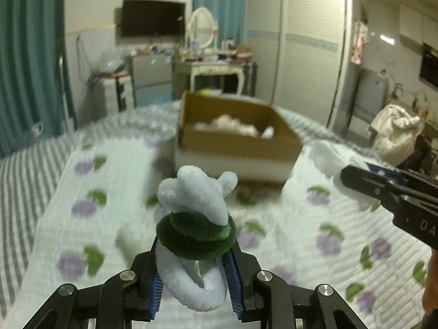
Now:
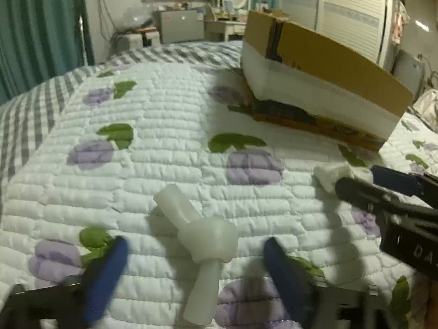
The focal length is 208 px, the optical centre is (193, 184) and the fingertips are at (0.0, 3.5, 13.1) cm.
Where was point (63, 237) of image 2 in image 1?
[75, 252]
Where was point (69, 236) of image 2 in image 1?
[78, 251]
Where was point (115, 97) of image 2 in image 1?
[95, 169]
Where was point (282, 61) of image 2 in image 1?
[186, 148]
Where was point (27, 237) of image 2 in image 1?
[54, 252]
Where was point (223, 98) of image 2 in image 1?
[160, 167]
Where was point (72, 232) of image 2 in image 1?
[80, 249]
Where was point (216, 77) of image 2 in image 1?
[159, 149]
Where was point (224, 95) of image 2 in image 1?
[161, 165]
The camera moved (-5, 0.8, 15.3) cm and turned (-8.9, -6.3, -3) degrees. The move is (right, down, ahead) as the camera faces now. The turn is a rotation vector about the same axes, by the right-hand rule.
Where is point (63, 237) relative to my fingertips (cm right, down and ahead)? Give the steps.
In image 1: (75, 252)
Lens distortion: too large to triangulate
Depth ≈ 11.8 cm
Right of the camera ≈ -8.9 cm
Down from the camera ≈ 3.6 cm
Offset = (right, down, depth) - fingertips = (-8.9, 3.6, 11.8) - (0.0, 3.5, 13.1) = (-8.9, 0.1, -1.3) cm
Between the fingers? no
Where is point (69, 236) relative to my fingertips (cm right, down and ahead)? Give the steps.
In image 1: (78, 251)
Lens distortion: too large to triangulate
Depth ≈ 11.9 cm
Right of the camera ≈ -8.4 cm
Down from the camera ≈ 3.5 cm
Offset = (right, down, depth) - fingertips = (-8.4, 3.5, 11.9) - (0.0, 3.5, 13.1) = (-8.4, 0.0, -1.2) cm
Between the fingers? no
